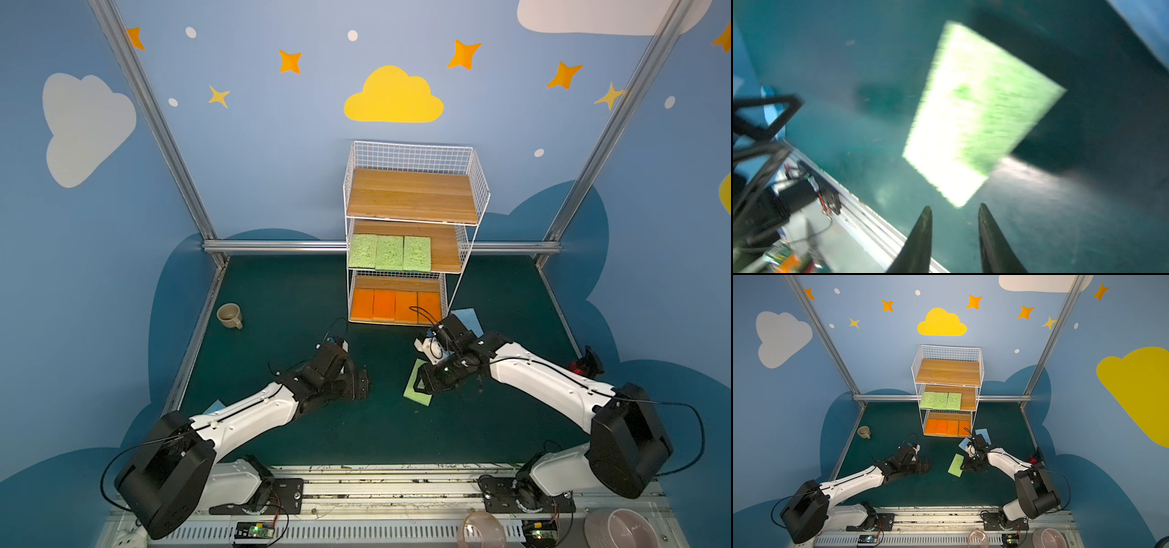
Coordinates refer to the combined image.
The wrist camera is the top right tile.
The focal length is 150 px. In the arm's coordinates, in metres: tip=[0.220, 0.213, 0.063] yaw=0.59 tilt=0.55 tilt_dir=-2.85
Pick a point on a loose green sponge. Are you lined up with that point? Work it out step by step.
Loose green sponge: at (980, 106)
Going straight down, the gripper lands at: (970, 183)
Gap right in the image ≈ 0.006 m
Gap up in the image ≈ 0.057 m
Image right, in the arm's axes = (cos(yaw), sin(yaw)) = (cos(0.59), sin(0.59)) = (0.831, 0.556)
Image up, in the arm's axes = (-sin(yaw), cos(yaw)) = (-0.556, 0.831)
Move = gap right × image right + gap up × image up = 0.006 × (0.831, 0.556) + 0.057 × (-0.556, 0.831) = (-0.027, 0.051) m
Target = tip + move = (0.220, 0.213) + (-0.027, 0.051) = (0.193, 0.264) m
Length of the move = √((-0.027)² + 0.051²) = 0.058 m
Lined up (within 0.02 m)? 0.058 ≥ 0.02, so no
